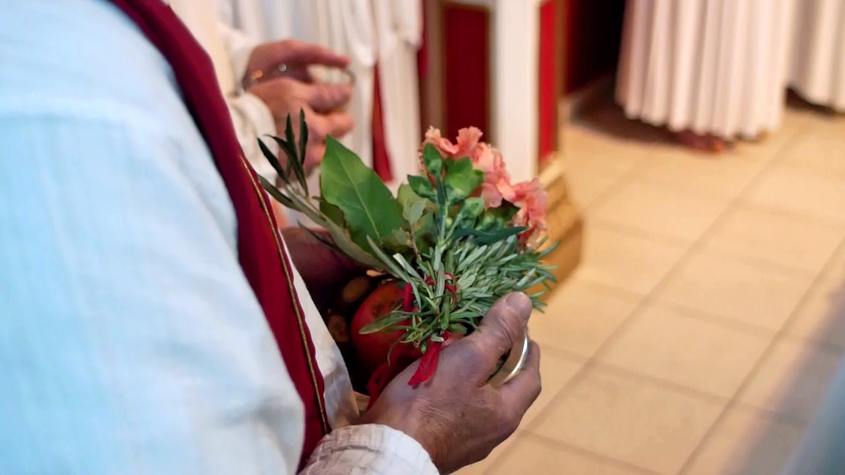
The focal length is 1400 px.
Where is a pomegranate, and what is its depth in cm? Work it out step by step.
Position in the image: (383, 338)
Endpoints: (379, 285), (391, 377)
Span in the image = sqrt((391 - 379)^2 + (377 - 285)^2) = 93 px
True span: about 7.2 cm
Depth = focal length * true span / span in the image = 1400 * 7.2 / 93 = 108.4 cm
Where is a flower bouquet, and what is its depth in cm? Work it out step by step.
Position in the image: (422, 243)
Endpoints: (260, 144), (542, 304)
Span in the image = sqrt((542 - 260)^2 + (304 - 144)^2) = 324 px
True span: about 25.0 cm
Depth = focal length * true span / span in the image = 1400 * 25.0 / 324 = 108.0 cm
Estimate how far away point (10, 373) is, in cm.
71.7
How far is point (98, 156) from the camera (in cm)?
72.6
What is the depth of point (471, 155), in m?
1.14
